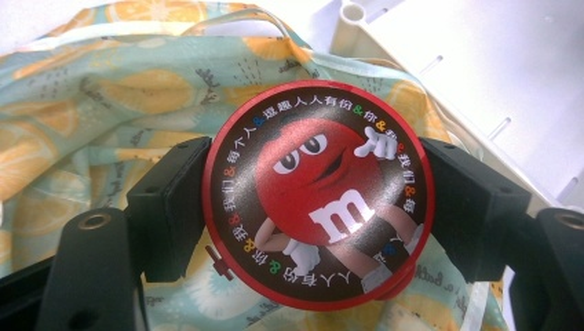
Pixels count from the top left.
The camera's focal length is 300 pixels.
Input: gripper aperture needed for the round red-rimmed tin, in centimetres?
Output: 7 centimeters.
Input: How much distance separates the camera from the round red-rimmed tin, in centimetres?
Output: 9 centimeters.
